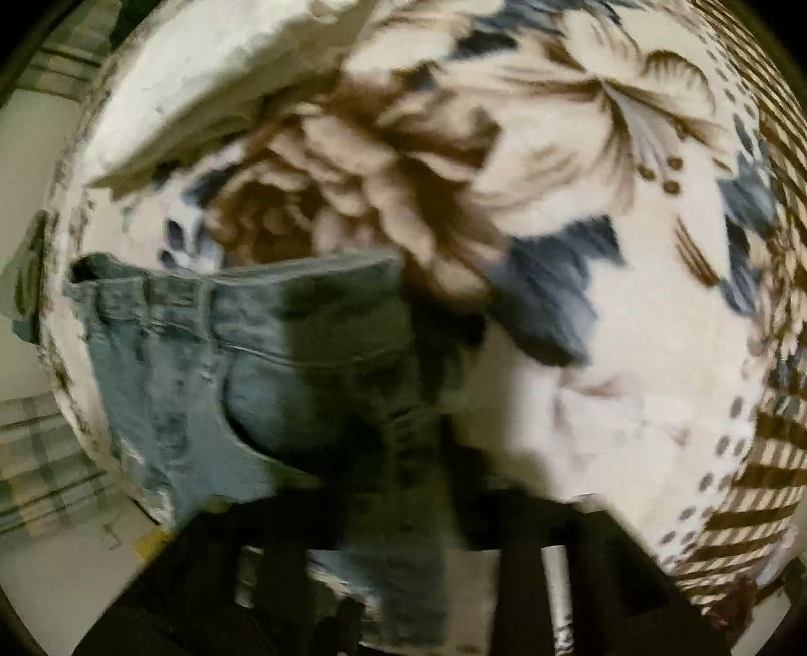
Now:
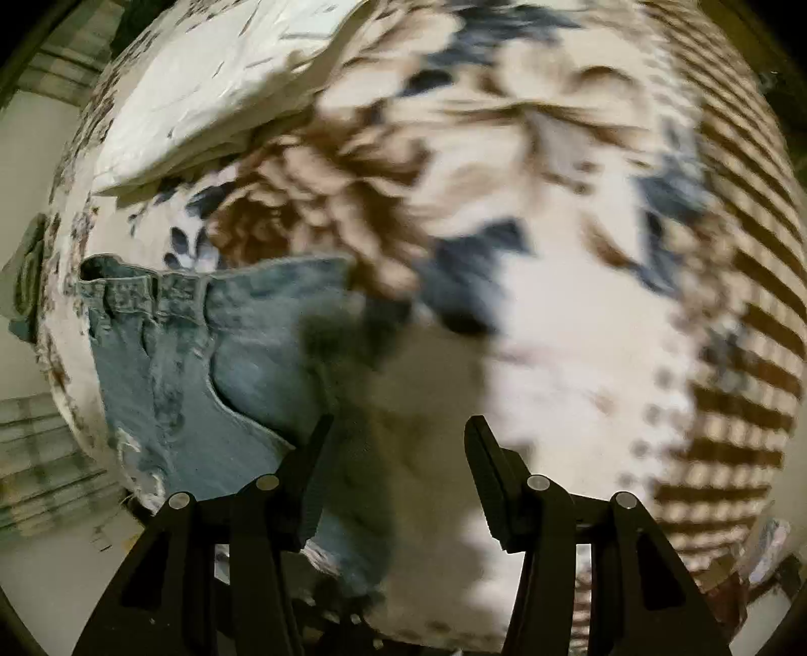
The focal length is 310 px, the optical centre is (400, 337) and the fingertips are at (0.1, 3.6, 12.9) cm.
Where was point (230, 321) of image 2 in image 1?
[247, 340]
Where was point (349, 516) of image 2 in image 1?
[397, 561]
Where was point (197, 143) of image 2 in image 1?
[194, 117]
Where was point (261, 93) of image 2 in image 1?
[274, 49]
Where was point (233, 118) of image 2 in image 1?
[238, 83]
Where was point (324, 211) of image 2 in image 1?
[359, 196]
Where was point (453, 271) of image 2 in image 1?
[531, 279]
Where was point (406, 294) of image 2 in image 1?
[472, 307]
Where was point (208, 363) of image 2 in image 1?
[219, 387]
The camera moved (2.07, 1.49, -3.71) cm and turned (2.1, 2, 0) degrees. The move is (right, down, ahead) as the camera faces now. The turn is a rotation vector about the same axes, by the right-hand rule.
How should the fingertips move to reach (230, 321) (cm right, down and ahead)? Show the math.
Match in image 1: (247, 340)
Lens distortion: large, but it has little effect on this depth
With the camera's turn undone = (247, 340) rotated by (-2.1, -2, 0) degrees = (233, 352)
Shift in y = 352 - 321 = 31 px
Pixels from centre = 352 - 337 = 15 px
Depth = (focal length · move down - pixels from centre · move ahead) / shift = (310 · 1.49 - 15 · (-3.71)) / 31 = (461.9 - (-55.65)) / 31 = 517.55 / 31 = 16.7 cm
Right of the camera ≈ -10.3 cm
Down from the camera ≈ -1.0 cm
From the fingertips = (right, down, depth) - fingertips = (-10.3, -1.0, 16.7) - (0.1, 3.6, 12.9) = (-10.4, -4.6, 3.8) cm
If I closed now, would that point be between the fingertips? no
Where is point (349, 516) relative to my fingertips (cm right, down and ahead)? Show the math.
Match in image 1: (397, 561)
Lens distortion: too large to triangulate
Estimated depth ≈ 18.0 cm
Right of the camera ≈ -3.4 cm
Down from the camera ≈ 11.9 cm
From the fingertips = (right, down, depth) - fingertips = (-3.4, 11.9, 18.0) - (0.1, 3.6, 12.9) = (-3.5, 8.3, 5.1) cm
If I closed now, would that point be between the fingertips? no
